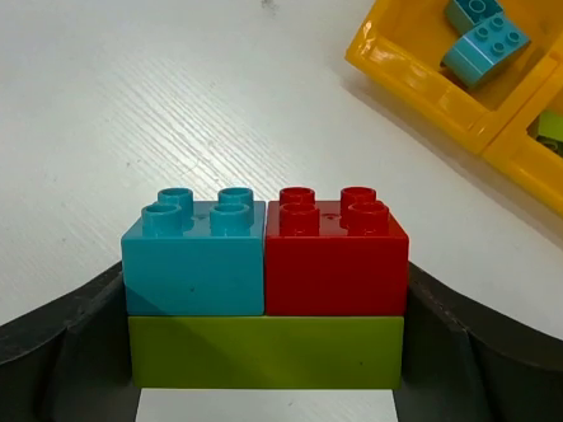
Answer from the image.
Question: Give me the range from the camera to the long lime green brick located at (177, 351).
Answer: Depth: 116 mm.

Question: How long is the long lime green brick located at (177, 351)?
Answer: It's 63 mm long.

